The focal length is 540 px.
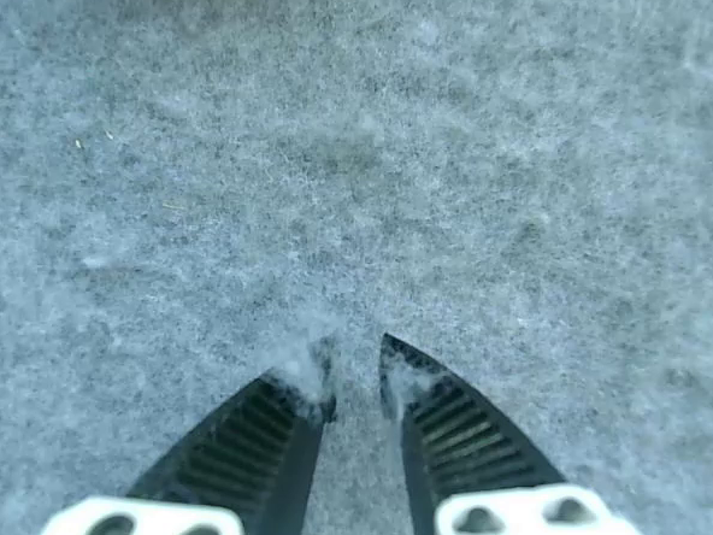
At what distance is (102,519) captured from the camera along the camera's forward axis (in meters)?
0.071

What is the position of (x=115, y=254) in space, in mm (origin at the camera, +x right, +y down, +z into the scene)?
(-62, -3, 139)

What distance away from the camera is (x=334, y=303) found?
13.5cm

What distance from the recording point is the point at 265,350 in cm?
13.5

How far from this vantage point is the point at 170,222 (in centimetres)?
13.9

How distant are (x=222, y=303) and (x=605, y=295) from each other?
9.4 cm

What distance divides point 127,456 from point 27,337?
0.040 m

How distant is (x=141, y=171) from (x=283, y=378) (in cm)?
6.8

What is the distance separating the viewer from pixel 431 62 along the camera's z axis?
0.454 feet

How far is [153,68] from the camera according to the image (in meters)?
0.143

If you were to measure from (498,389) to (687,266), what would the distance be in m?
0.054

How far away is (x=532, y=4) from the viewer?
138mm

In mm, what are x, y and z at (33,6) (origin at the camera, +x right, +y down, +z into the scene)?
(-87, -70, 146)

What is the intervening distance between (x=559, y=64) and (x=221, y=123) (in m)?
0.087

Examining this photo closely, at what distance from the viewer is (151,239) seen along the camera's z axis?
0.456 ft

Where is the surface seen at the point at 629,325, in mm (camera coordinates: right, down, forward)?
(65, 14, 130)

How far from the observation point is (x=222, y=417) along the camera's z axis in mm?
99

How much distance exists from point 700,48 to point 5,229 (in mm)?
182
